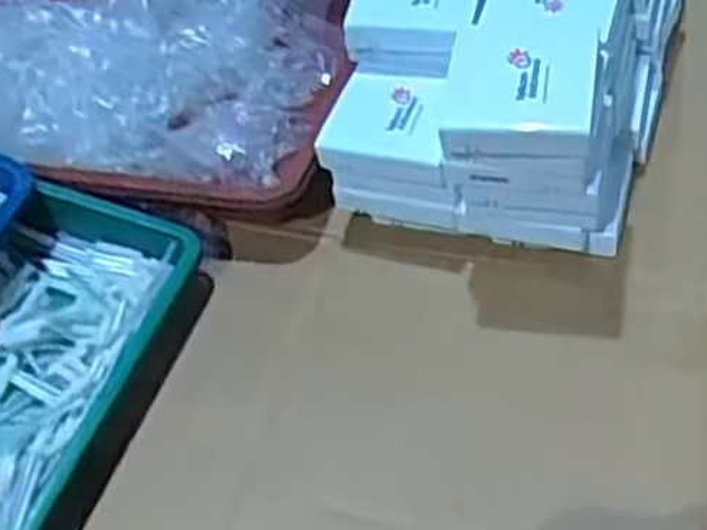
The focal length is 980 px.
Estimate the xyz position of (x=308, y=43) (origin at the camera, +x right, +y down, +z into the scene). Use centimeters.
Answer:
(-3.3, -17.4, 77.7)

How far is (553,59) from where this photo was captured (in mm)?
634

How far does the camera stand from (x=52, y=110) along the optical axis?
2.308ft

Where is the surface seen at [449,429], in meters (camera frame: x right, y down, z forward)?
(0.058, 0.097, 0.579)

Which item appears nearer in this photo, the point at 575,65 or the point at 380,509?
the point at 380,509

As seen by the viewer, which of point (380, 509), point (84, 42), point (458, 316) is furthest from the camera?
point (84, 42)

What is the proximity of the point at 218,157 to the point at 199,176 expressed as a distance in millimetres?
20

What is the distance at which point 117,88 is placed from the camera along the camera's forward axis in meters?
0.71

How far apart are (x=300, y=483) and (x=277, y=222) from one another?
0.19 metres

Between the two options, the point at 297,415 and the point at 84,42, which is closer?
the point at 297,415

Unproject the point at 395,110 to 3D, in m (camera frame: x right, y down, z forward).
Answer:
(0.028, -0.100, 0.631)

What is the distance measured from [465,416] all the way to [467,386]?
0.02 m

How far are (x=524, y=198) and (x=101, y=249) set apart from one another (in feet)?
0.92

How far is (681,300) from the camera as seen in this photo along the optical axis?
0.60 m

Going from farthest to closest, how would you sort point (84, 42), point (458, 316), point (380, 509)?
point (84, 42)
point (458, 316)
point (380, 509)

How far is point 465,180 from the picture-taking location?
0.59 m

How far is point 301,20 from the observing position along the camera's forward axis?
77.9 centimetres

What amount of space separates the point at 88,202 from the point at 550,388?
1.046ft

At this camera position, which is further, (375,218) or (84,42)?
(84,42)

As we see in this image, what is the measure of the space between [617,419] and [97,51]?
45.1cm

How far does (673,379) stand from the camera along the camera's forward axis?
1.863 feet

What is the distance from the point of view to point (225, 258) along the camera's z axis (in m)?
0.68

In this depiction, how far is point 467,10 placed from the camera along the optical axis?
24.17 inches
